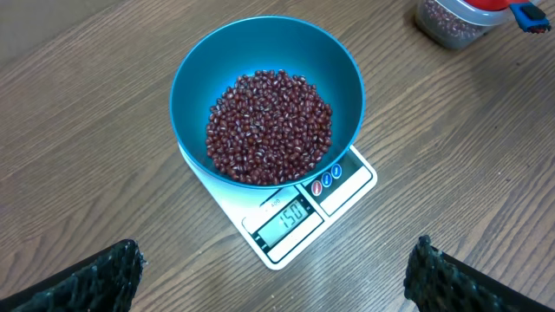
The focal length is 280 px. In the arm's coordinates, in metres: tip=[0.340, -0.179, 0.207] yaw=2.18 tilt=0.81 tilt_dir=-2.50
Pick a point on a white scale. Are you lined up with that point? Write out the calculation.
White scale: at (280, 217)
Going straight down, the gripper lands at: (282, 259)
Offset right in the image ≈ -0.003 m
Offset up in the image ≈ 0.040 m
Image right, in the arm's axes = (cos(yaw), sin(yaw)) = (cos(2.18), sin(2.18)) = (-0.572, 0.820)
Image up, in the arm's axes = (-sin(yaw), cos(yaw)) = (-0.820, -0.572)
Move = offset right × image right + offset up × image up = -0.003 × (-0.572, 0.820) + 0.040 × (-0.820, -0.572) = (-0.031, -0.025) m
Goal = tip + move = (0.340, -0.179) + (-0.031, -0.025) = (0.309, -0.204) m
Distance to move = √((-0.031)² + (-0.025)²) = 0.040 m
Lined up (within 0.02 m)? 0.040 ≥ 0.02, so no
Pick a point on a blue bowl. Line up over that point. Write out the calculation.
Blue bowl: at (263, 42)
Going straight down, the gripper lands at: (282, 259)
Offset right in the image ≈ -0.021 m
Offset up in the image ≈ 0.205 m
Image right, in the arm's axes = (cos(yaw), sin(yaw)) = (cos(2.18), sin(2.18)) = (-0.572, 0.820)
Image up, in the arm's axes = (-sin(yaw), cos(yaw)) = (-0.820, -0.572)
Move = offset right × image right + offset up × image up = -0.021 × (-0.572, 0.820) + 0.205 × (-0.820, -0.572) = (-0.156, -0.134) m
Goal = tip + move = (0.340, -0.179) + (-0.156, -0.134) = (0.184, -0.313) m
Distance to move = √((-0.156)² + (-0.134)²) = 0.206 m
Lined up before the move (within 0.02 m)? 0.206 ≥ 0.02, so no
